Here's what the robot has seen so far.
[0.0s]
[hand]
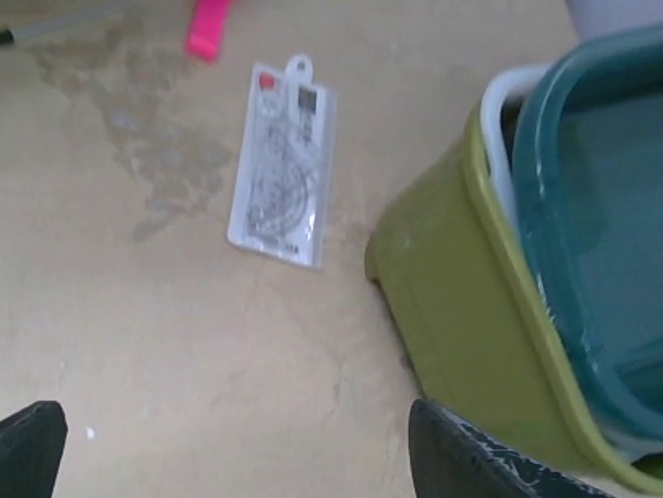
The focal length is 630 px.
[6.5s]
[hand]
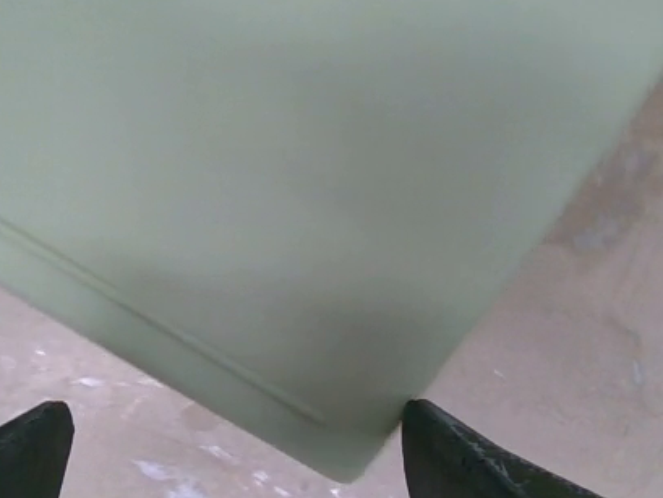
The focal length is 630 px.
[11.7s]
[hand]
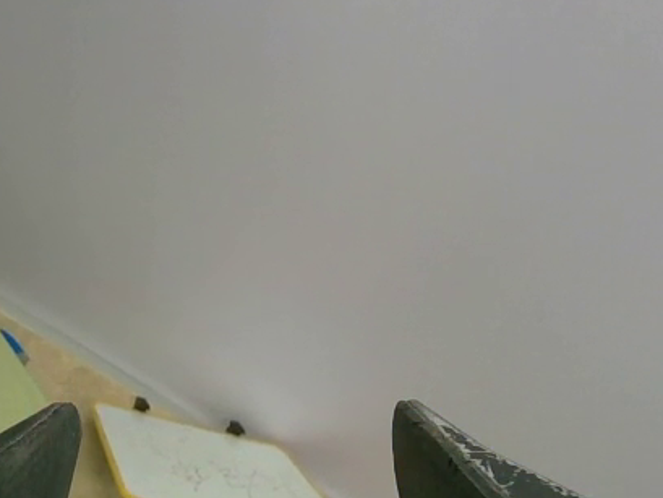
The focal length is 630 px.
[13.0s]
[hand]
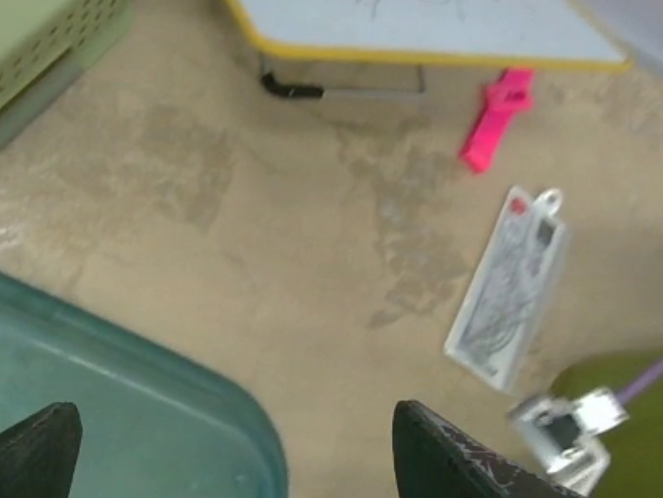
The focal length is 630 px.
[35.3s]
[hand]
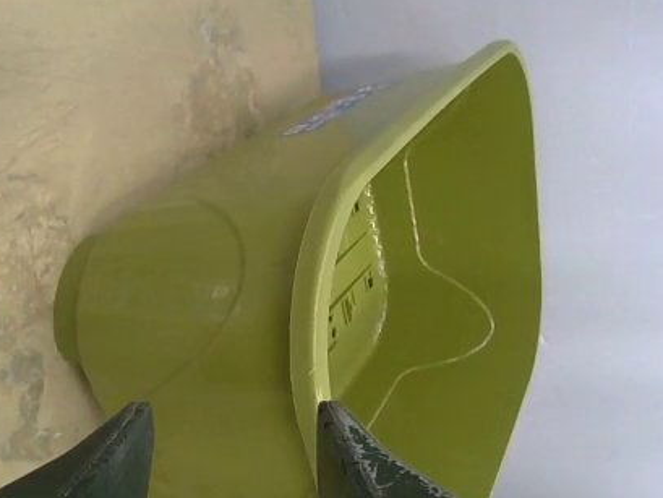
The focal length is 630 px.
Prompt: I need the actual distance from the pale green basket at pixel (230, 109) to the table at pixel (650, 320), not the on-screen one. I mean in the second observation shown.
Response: 0.178 meters

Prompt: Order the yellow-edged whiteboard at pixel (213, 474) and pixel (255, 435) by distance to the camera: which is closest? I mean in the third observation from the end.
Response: the yellow-edged whiteboard at pixel (213, 474)

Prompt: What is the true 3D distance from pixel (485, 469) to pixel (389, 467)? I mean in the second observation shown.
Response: 0.151 meters

